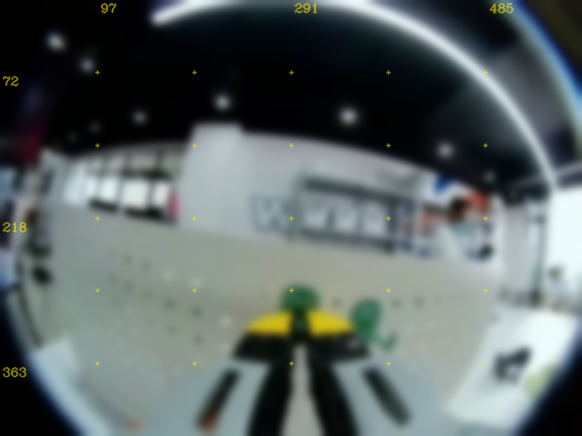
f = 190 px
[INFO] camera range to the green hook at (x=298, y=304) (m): 0.12
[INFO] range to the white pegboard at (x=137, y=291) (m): 0.12
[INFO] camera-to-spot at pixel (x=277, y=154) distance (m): 2.60
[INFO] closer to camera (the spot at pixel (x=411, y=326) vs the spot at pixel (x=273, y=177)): spot at pixel (x=411, y=326)
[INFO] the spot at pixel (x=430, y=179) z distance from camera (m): 2.23
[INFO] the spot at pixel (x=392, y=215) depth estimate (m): 2.66
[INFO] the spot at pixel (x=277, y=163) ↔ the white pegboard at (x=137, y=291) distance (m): 2.63
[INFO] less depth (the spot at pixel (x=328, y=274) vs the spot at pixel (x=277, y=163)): spot at pixel (x=328, y=274)
